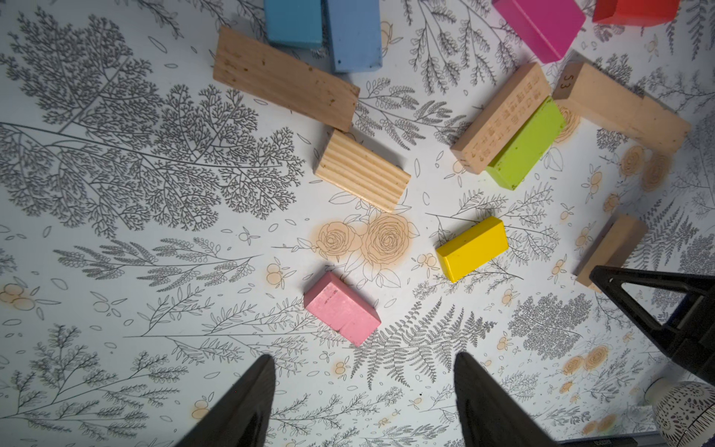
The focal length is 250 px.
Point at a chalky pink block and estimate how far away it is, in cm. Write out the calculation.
Location: (340, 308)
Edge pixels: (312, 285), (372, 333)
Span in pixels = sqrt((372 - 312)^2 + (333 - 285)^2) = 77 px
Actual span ≈ 6.3 cm
Distance = focal length * actual span / span in pixels = 250 * 6.3 / 77 = 20.5 cm
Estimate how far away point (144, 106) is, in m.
0.135
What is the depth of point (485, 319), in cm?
25.9
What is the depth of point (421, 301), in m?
0.230
